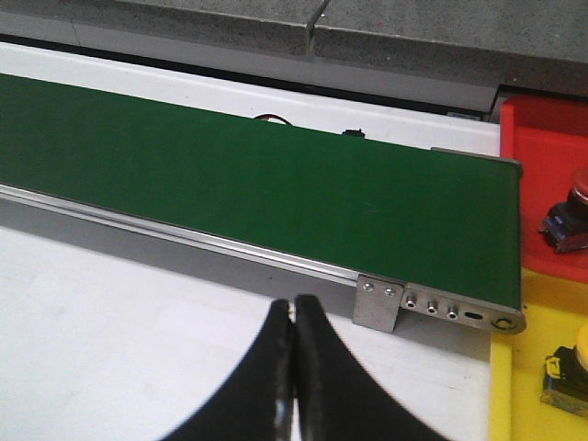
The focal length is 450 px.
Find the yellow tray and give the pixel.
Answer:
(528,303)

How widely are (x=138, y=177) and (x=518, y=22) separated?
17.50 inches

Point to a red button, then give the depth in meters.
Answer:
(571, 215), 0.386 meters

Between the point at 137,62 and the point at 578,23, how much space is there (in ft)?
1.857

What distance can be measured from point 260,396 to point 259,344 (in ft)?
0.059

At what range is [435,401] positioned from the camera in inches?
13.06

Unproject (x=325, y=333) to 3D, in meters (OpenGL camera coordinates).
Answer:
(0.007, -0.025, -0.092)

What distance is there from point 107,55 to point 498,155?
0.555 m

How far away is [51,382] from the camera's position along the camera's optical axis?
0.351 metres

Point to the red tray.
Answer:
(543, 147)

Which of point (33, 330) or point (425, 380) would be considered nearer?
point (425, 380)

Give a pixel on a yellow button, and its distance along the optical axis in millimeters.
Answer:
(583, 345), 279 millimeters

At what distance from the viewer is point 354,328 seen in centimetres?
37.2

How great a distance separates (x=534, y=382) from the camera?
33.6cm

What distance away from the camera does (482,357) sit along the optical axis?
352 millimetres

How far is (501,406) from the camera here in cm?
30.3

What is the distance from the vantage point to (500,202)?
36.4cm

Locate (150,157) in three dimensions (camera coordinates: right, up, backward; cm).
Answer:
(-12.9, 4.8, -41.6)

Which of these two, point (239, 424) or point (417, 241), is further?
point (417, 241)

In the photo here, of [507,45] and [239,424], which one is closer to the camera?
[239,424]

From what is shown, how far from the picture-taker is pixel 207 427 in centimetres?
6.3
